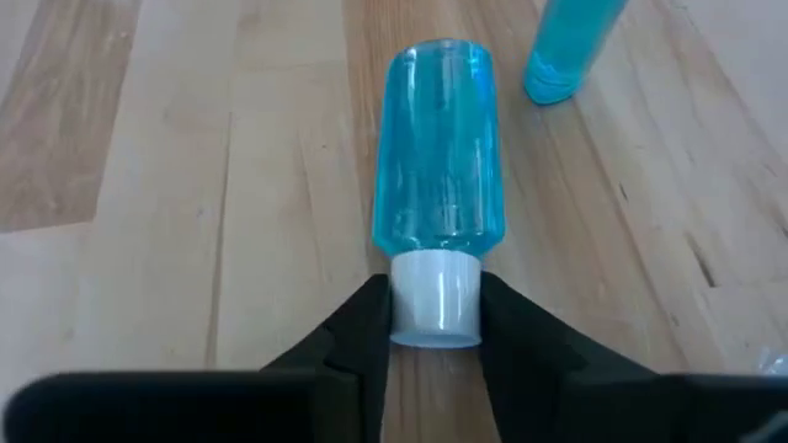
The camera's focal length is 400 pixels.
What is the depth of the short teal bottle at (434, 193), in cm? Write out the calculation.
Physical span ≈ 3.1 cm
Endpoints: (376, 193), (502, 193)
Span in pixels = 502 - 376 = 126 px
Distance from the camera = focal length × physical span / span in pixels = 400 × 3.1 / 126 = 9.8 cm
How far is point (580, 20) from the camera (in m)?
0.099
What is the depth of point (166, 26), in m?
0.144
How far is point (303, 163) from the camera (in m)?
0.118
